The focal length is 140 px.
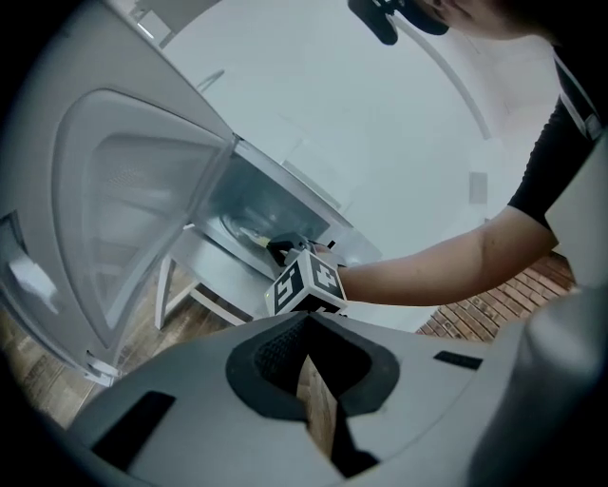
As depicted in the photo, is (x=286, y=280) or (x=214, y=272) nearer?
(x=286, y=280)

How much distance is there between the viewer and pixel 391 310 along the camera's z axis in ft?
2.734

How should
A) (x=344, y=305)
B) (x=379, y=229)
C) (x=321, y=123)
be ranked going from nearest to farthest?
(x=344, y=305), (x=321, y=123), (x=379, y=229)

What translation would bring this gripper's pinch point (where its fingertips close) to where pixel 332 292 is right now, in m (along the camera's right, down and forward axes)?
(0.020, 0.000, 0.038)

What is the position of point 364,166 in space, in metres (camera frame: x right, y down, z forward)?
(0.267, -0.347, 0.588)

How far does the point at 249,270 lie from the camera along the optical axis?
0.355 m

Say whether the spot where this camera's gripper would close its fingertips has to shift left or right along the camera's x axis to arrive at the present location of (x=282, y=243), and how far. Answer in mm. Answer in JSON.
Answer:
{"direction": "left", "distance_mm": 52}

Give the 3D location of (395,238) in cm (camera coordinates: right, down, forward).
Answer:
(48.9, -2.3, 71.0)

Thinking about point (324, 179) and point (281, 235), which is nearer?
point (281, 235)

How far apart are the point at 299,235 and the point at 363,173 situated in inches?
21.28

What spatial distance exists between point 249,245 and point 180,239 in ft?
0.541

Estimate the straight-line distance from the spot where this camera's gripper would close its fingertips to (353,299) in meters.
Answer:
0.126

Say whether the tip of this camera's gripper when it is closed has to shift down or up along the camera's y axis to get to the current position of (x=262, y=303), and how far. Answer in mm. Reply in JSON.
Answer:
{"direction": "down", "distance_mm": 86}

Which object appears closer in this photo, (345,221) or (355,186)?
(345,221)

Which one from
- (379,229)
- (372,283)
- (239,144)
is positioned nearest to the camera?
(372,283)

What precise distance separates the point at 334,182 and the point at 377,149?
0.274 m

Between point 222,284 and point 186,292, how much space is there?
42.8 cm

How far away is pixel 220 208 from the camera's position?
396 millimetres

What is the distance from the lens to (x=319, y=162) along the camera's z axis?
0.562m

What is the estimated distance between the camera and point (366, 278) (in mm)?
197

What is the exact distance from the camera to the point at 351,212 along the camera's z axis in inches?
25.52

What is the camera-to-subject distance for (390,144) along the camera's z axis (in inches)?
21.96

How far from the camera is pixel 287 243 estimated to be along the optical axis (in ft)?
0.855

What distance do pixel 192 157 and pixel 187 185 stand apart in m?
0.068

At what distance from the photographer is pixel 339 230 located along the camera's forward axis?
12.83 inches

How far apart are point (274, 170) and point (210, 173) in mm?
134

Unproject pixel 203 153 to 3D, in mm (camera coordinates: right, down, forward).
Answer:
(-161, -140, 177)
